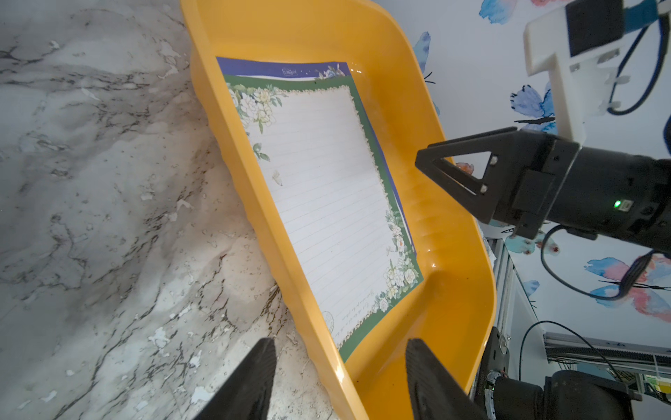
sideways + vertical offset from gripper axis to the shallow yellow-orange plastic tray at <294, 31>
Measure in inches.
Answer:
Needs 1.5 inches to the left and 5.1 inches up to point at the shallow yellow-orange plastic tray.
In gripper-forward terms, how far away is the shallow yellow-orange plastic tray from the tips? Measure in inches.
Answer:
7.5 inches or so.
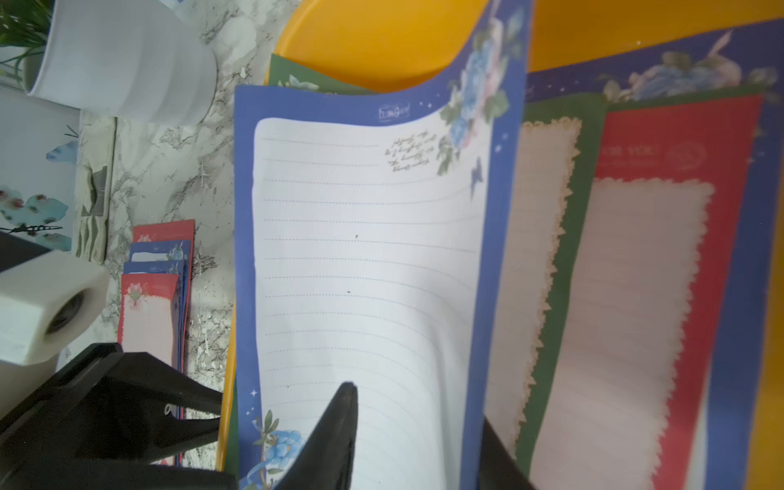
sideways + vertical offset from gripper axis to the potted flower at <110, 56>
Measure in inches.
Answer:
Needs 9.1 inches to the left and 4.5 inches up to point at the potted flower at <110, 56>.
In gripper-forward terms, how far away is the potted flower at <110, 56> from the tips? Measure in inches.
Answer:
7.7 inches or so.
